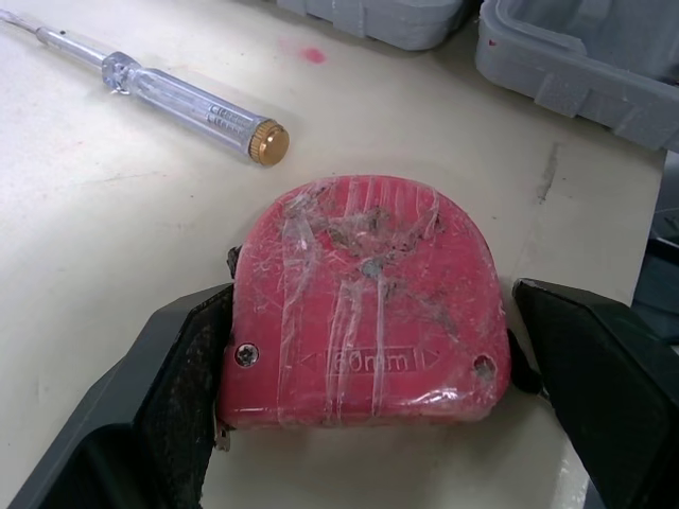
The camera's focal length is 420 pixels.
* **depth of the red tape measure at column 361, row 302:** 8.1 centimetres
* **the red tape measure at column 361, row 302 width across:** 5.4 centimetres
